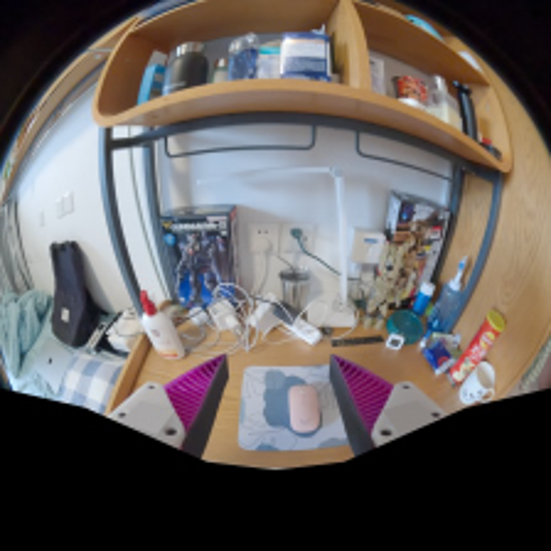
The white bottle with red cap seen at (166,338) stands seventeen centimetres high.
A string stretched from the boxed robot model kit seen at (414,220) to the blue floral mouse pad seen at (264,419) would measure sixty centimetres.
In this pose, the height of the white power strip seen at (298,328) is five centimetres.
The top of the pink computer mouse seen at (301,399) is five centimetres above the tabletop.
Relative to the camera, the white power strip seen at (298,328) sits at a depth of fifty-four centimetres.
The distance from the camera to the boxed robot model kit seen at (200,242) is fifty-two centimetres.
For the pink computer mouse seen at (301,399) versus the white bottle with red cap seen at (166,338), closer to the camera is the pink computer mouse.
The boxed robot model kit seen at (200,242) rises thirty-one centimetres from the tabletop.
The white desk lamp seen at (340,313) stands thirty-nine centimetres high.
